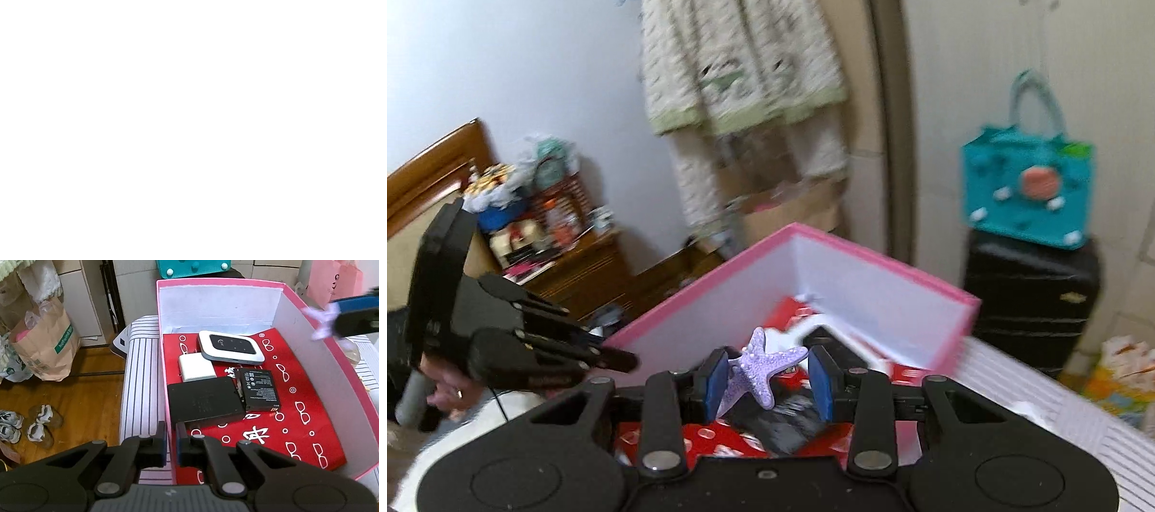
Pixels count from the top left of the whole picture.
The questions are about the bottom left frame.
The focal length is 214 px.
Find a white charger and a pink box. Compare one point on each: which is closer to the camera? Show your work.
White charger: pixel (195, 371), depth ≈ 27.8 cm
Pink box: pixel (334, 350), depth ≈ 19.8 cm
Comparison: 19.8 < 27.8
Answer: pink box
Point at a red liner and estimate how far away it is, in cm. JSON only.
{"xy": [302, 421], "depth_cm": 22.6}
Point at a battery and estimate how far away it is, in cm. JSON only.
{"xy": [259, 389], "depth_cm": 25.8}
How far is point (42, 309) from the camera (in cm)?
84.4
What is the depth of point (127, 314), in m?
1.09
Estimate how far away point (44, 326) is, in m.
0.82
